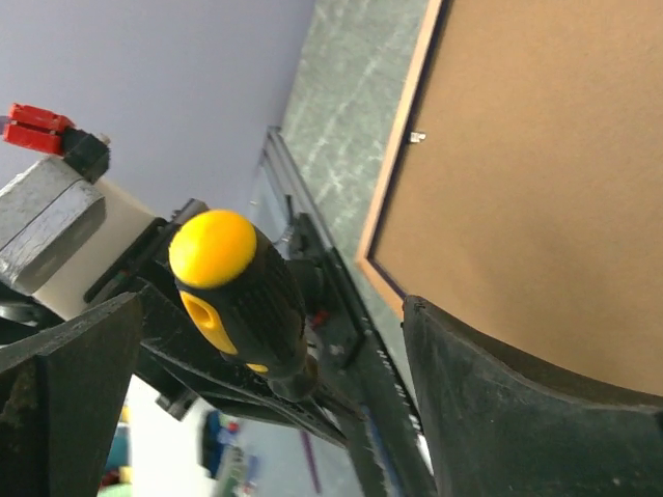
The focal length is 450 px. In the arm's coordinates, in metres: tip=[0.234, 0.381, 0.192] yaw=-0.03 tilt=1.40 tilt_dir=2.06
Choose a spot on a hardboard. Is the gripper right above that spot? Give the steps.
Hardboard: at (544, 219)
Going straight down, the gripper lands at: (629, 305)
Gap right in the picture ≈ -0.040 m
Gap up in the picture ≈ 0.049 m
Picture right, in the arm's axes = (cos(yaw), sin(yaw)) = (cos(-0.03), sin(-0.03)) = (1.000, -0.030)
Picture up, in the arm's axes = (-sin(yaw), cos(yaw)) = (0.030, 1.000)
Move = gap right * picture right + gap up * picture up = -0.040 * (1.000, -0.030) + 0.049 * (0.030, 1.000) = (-0.039, 0.050) m
New position = tip + move = (0.234, 0.381) + (-0.039, 0.050) = (0.195, 0.431) m
Length of the move = sqrt((-0.039)^2 + 0.050^2) = 0.063 m
Lined up (within 0.02 m)? 0.063 >= 0.02, so no
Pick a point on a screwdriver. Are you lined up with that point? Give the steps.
Screwdriver: at (236, 281)
Going straight down, the gripper lands at: (629, 305)
Gap right in the picture ≈ 0.045 m (measured in the arm's xy plane; from this camera angle, the point appears left of the landing spot)
Gap up in the picture ≈ 0.003 m
Picture right, in the arm's axes = (cos(yaw), sin(yaw)) = (cos(-0.03), sin(-0.03)) = (1.000, -0.030)
Picture up, in the arm's axes = (-sin(yaw), cos(yaw)) = (0.030, 1.000)
Move = gap right * picture right + gap up * picture up = 0.045 * (1.000, -0.030) + 0.003 * (0.030, 1.000) = (0.045, 0.002) m
New position = tip + move = (0.234, 0.381) + (0.045, 0.002) = (0.279, 0.383) m
Length of the move = sqrt(0.045^2 + 0.002^2) = 0.045 m
Lined up (within 0.02 m)? 0.045 >= 0.02, so no
